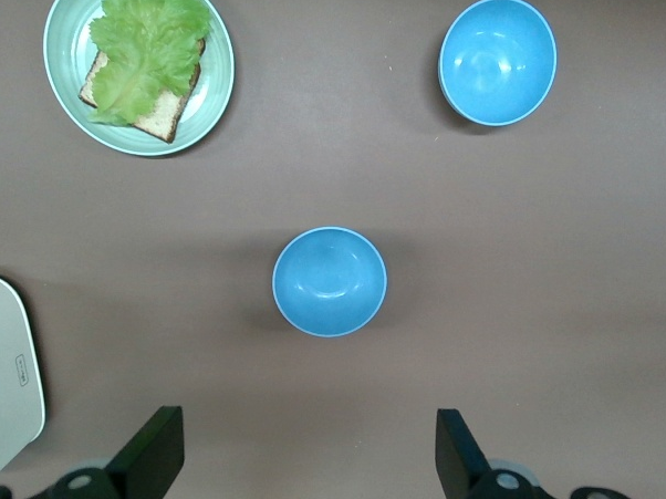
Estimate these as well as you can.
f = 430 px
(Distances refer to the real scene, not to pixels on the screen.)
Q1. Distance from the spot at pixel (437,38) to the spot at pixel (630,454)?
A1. Going straight from the spot at pixel (630,454) to the spot at pixel (437,38) covers 67.3 centimeters.

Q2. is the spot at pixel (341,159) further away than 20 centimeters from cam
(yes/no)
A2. Yes

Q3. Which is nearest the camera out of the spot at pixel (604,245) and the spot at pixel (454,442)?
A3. Depth-wise, of the spot at pixel (604,245) and the spot at pixel (454,442), the nearer is the spot at pixel (454,442).

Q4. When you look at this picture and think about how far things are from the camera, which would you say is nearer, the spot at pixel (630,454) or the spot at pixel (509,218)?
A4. Looking at the spot at pixel (630,454) and the spot at pixel (509,218), the camera sits closer to the spot at pixel (509,218).

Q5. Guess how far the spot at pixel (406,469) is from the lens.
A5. The camera is separated from the spot at pixel (406,469) by 62.4 centimeters.

